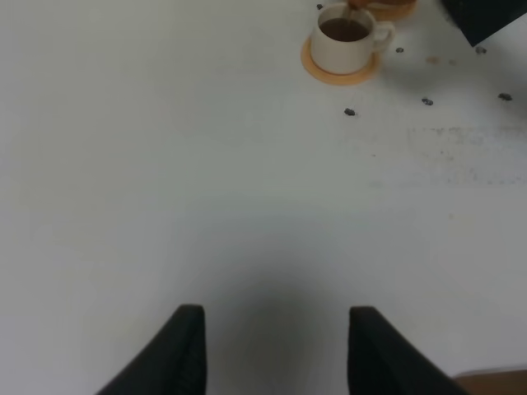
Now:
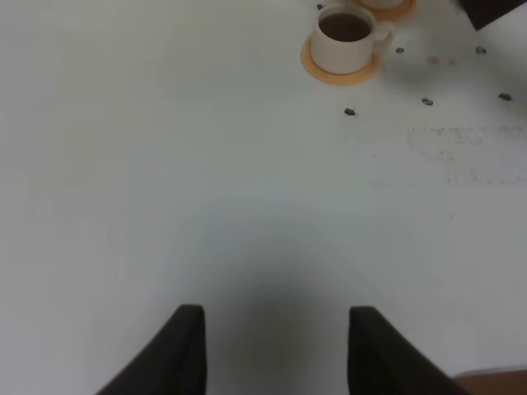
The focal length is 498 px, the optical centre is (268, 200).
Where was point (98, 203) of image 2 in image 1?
[98, 203]
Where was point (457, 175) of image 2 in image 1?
[457, 175]
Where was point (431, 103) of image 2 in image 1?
[431, 103]
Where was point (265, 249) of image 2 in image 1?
[265, 249]
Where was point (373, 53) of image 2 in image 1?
[373, 53]
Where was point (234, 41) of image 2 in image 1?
[234, 41]
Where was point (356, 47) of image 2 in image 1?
[356, 47]
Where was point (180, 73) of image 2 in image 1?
[180, 73]
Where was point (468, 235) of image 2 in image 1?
[468, 235]
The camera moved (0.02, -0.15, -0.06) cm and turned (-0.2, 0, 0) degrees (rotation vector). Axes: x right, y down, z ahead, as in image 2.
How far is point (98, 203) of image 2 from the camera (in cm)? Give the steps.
In image 1: (98, 203)
Lens distortion: small
Without the rotation = (98, 203) rotated by (0.2, 0, 0) degrees = (98, 201)
Shift in y = 201 - 203 = -2 px, too small to triangulate
Depth by eye ≈ 39.1 cm
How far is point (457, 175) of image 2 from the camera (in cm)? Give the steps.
In image 1: (457, 175)
Lens distortion: small
Without the rotation = (457, 175) rotated by (0.2, 0, 0) degrees = (457, 173)
Shift in y = 173 - 175 = -2 px, too small to triangulate
Depth by eye ≈ 41.5 cm
